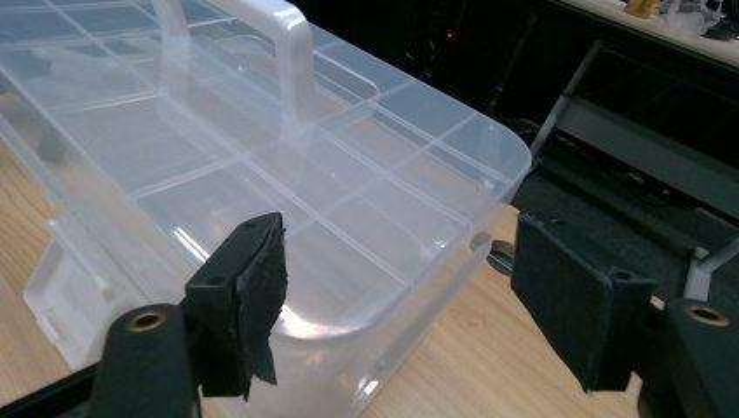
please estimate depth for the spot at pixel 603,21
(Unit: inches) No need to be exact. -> From the lens, the spot at pixel 603,21 is about 35 in away.
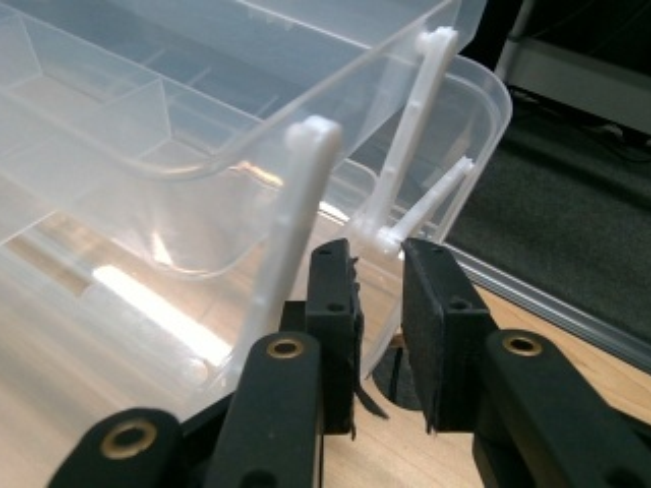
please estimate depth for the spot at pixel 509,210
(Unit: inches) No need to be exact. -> From the lens, the spot at pixel 509,210 is about 53 in away.
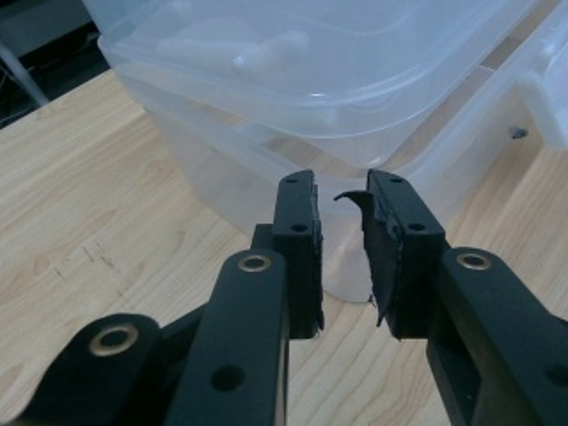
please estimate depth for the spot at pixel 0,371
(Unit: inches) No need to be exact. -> From the lens, the spot at pixel 0,371 is about 9 in away.
